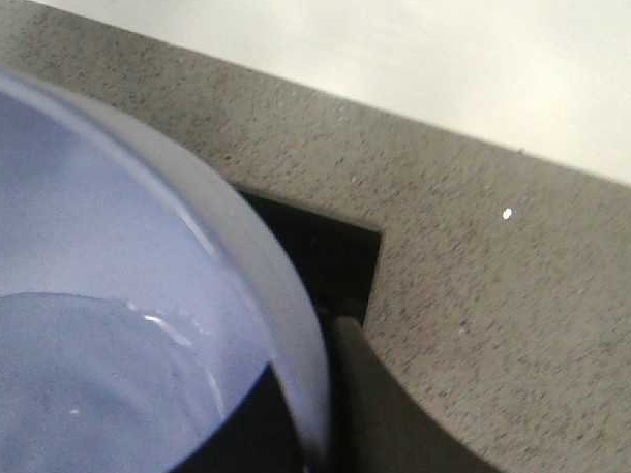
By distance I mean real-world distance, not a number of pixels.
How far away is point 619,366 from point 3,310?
0.396 metres

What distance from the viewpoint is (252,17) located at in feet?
1.162

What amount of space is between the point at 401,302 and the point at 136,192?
257mm

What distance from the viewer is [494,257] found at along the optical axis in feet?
1.283

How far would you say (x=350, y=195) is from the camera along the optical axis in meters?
0.386

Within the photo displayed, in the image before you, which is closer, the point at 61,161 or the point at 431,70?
the point at 61,161

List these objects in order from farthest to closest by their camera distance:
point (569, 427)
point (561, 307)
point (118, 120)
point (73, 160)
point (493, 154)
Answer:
point (493, 154)
point (561, 307)
point (569, 427)
point (73, 160)
point (118, 120)

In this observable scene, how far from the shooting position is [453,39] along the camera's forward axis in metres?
0.337

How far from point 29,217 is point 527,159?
385 mm

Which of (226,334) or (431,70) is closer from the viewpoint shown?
(226,334)

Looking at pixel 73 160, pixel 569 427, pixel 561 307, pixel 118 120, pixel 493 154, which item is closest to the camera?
pixel 118 120

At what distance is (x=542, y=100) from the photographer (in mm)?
376

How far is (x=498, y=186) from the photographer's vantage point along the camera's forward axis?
413 millimetres

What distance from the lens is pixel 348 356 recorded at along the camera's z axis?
0.095m

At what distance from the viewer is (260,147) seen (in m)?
0.386

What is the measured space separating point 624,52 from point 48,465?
14.67 inches

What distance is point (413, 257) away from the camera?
37.9cm

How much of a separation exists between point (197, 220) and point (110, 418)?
10.2cm

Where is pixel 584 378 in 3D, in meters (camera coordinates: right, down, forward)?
(0.195, 0.103, 0.371)

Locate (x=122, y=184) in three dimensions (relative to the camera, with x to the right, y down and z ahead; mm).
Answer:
(-54, -15, 142)

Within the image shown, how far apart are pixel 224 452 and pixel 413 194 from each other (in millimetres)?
346

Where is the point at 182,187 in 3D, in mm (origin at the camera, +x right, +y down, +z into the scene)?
(-23, -9, 89)

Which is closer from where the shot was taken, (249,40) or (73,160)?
(73,160)
